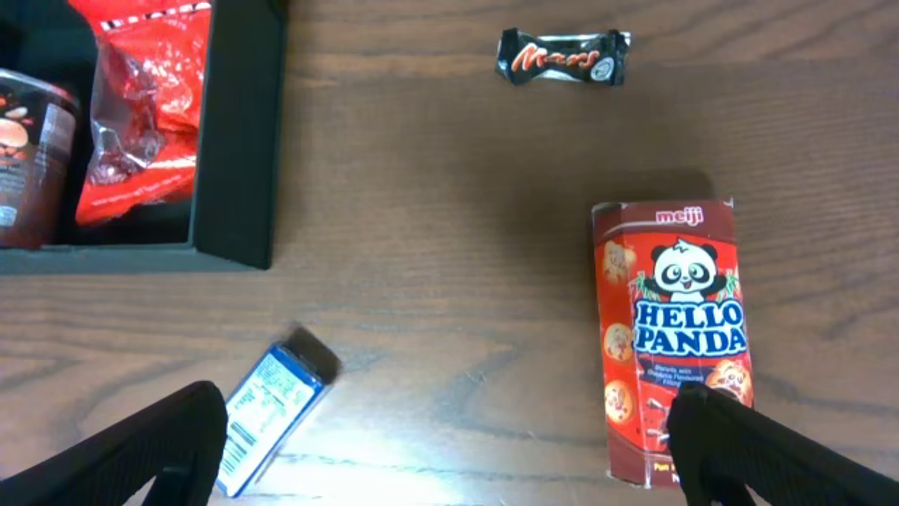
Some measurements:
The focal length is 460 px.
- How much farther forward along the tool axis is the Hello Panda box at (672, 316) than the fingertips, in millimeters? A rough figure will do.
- 123 mm
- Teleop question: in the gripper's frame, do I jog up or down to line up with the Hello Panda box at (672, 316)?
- down
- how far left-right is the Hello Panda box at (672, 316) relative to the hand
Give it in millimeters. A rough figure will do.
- 113 mm to the right
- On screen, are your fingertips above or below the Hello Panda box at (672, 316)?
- below
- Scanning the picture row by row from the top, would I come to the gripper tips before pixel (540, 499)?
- yes
